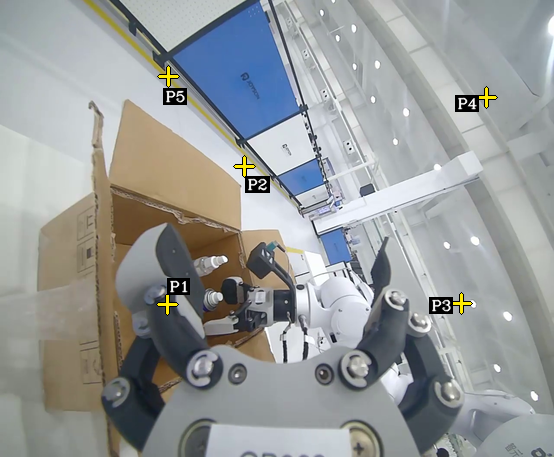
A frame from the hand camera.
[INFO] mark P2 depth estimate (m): 3.05
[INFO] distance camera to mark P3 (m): 5.64
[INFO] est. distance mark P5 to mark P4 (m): 5.81
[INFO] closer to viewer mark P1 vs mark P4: mark P1
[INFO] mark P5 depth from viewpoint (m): 1.84
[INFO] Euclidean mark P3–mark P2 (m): 6.94
